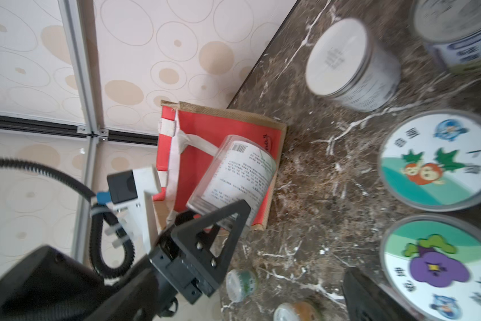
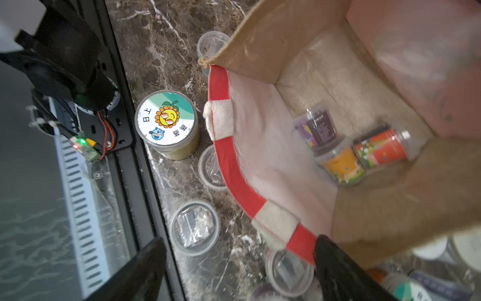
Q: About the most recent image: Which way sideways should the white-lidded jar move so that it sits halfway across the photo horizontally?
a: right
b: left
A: a
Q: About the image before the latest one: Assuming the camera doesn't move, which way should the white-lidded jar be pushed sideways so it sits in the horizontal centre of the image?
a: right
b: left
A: b
